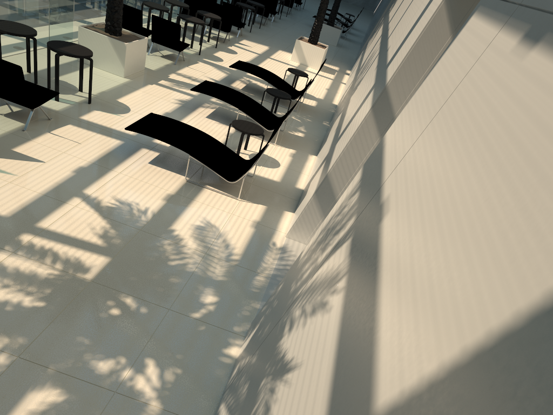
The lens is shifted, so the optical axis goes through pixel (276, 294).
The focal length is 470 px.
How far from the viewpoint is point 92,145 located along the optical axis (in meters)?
6.89

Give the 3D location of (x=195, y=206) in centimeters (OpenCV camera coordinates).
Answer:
(-109, -121, 638)

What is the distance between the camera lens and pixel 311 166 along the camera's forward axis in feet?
28.7

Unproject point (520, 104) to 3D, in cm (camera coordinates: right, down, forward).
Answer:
(79, -62, 153)

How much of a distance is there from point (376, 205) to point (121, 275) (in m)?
3.13

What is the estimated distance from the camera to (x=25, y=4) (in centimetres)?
858

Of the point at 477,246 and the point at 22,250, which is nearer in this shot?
the point at 477,246

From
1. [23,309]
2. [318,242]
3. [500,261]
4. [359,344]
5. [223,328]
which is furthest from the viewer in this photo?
[223,328]

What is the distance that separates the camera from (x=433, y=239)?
5.22 feet

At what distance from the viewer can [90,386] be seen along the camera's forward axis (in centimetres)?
373

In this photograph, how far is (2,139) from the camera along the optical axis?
6.28 m

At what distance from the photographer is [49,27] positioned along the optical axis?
9449mm

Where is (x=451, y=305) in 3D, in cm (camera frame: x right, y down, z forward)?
(46, 3, 124)

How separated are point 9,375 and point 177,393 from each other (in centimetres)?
127

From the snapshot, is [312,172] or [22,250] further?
[312,172]

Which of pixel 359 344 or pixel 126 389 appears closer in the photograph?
pixel 359 344

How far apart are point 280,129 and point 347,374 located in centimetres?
889

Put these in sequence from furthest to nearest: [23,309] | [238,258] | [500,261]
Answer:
[238,258]
[23,309]
[500,261]

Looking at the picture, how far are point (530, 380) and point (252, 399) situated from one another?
84.9 inches

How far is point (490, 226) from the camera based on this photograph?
1280 mm

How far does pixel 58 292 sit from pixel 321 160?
476cm

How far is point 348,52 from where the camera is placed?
65.7 ft

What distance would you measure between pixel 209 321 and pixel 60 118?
15.6 ft
